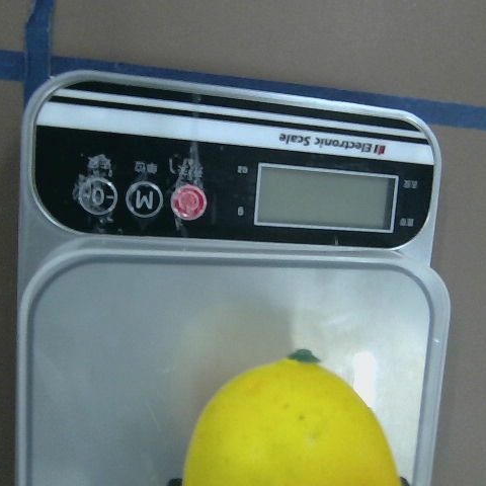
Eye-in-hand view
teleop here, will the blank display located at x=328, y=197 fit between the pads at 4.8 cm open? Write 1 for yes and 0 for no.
1
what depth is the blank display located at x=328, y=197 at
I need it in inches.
7.2 in
